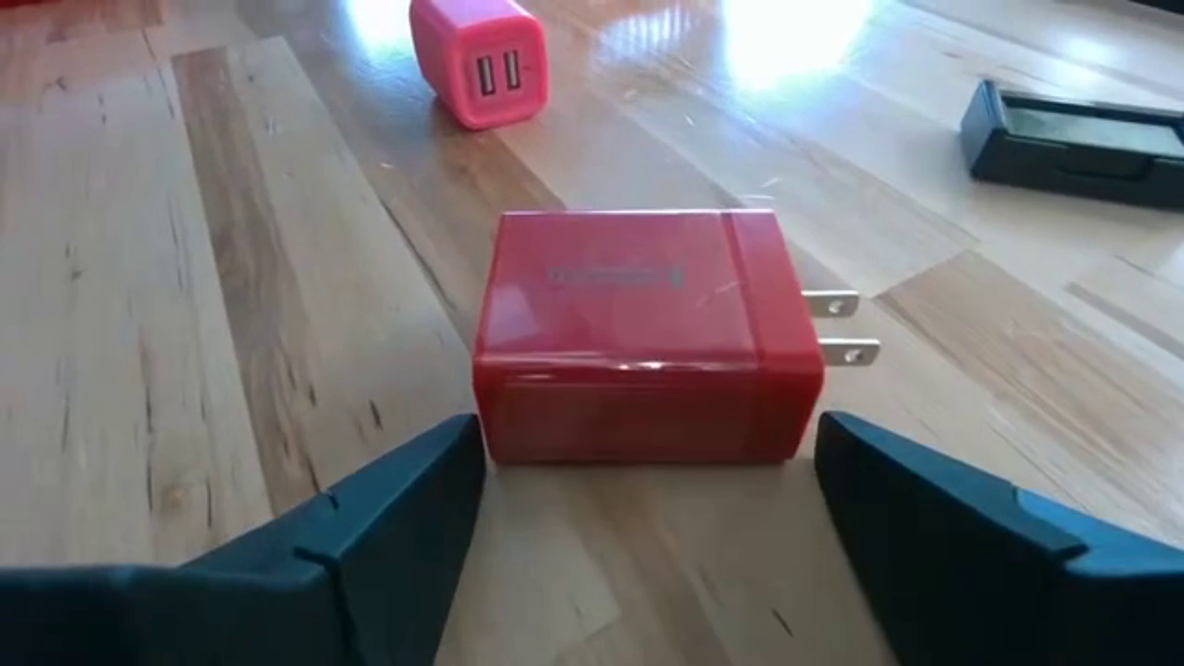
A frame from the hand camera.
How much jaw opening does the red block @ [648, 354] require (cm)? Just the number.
5.5
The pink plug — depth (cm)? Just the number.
17.7
